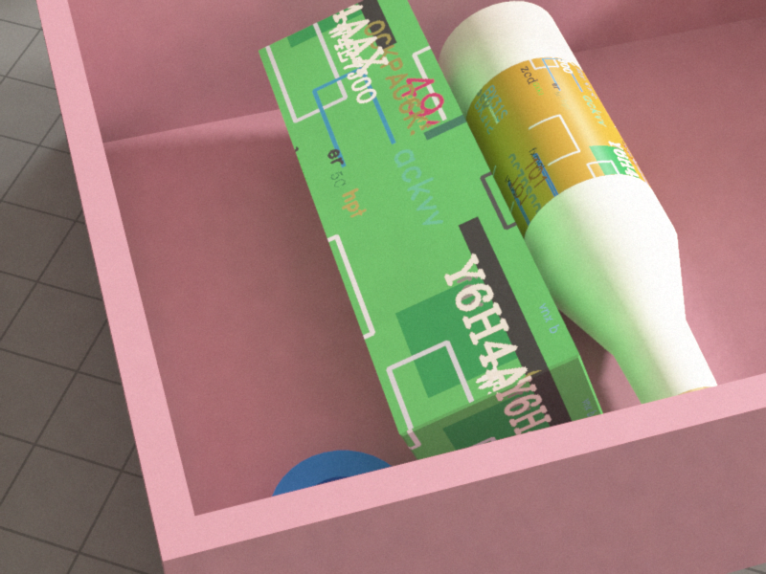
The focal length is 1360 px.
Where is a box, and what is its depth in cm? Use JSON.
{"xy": [423, 235], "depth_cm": 50.7}
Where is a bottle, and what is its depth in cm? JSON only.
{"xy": [575, 194], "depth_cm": 55.6}
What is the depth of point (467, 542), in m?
0.430
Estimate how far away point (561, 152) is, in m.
0.569
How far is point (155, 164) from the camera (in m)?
0.640
